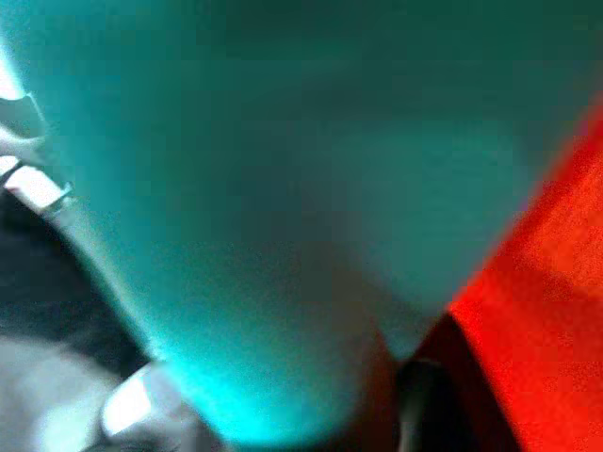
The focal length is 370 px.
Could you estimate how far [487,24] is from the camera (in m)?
0.051

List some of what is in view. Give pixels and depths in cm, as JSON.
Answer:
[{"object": "teal padding", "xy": [282, 189], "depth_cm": 4.9}]

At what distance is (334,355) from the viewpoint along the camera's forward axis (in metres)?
0.054

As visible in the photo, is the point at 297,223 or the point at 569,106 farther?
the point at 569,106

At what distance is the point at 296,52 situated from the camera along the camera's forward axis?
0.053 metres

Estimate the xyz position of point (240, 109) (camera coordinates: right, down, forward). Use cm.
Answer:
(-0.7, -1.4, 4.5)

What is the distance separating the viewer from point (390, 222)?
0.064 meters

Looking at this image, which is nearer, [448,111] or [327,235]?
[327,235]

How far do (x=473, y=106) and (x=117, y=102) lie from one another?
6.8cm

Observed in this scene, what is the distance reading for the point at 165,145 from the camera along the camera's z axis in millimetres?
42

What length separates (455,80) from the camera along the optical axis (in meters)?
0.072

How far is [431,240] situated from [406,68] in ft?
0.104

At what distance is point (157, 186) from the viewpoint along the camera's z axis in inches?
1.70

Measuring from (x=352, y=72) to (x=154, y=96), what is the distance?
0.032 meters

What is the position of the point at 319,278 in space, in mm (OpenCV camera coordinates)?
(3, 7, 52)

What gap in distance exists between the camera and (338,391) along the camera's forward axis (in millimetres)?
54
